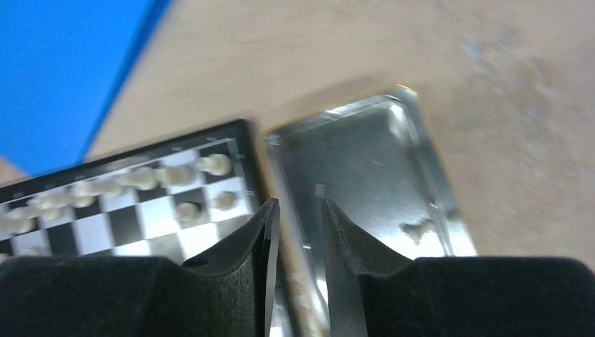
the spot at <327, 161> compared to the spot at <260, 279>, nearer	the spot at <260, 279>
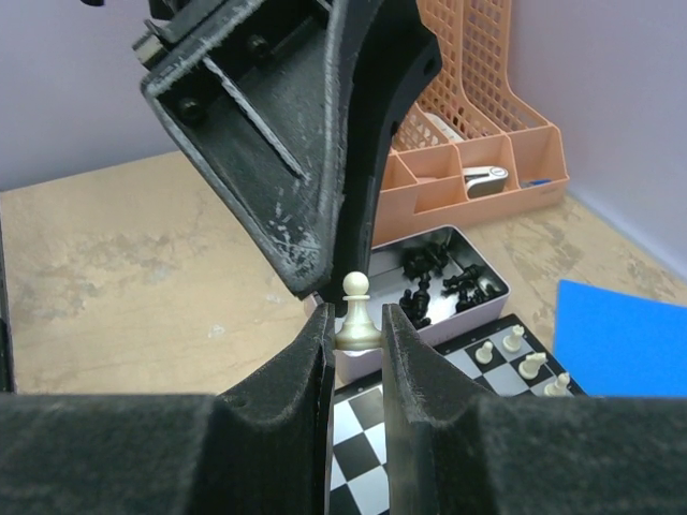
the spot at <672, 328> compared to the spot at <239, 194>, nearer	the spot at <239, 194>
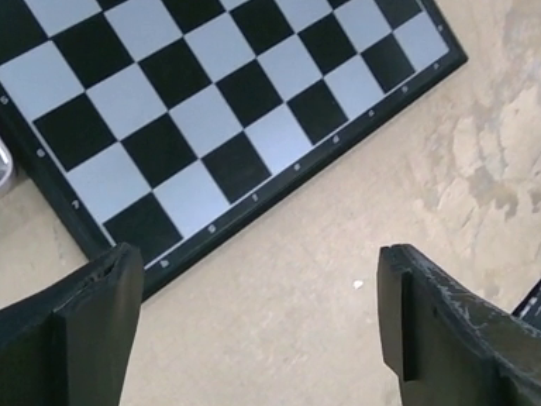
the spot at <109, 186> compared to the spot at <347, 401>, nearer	the spot at <109, 186>
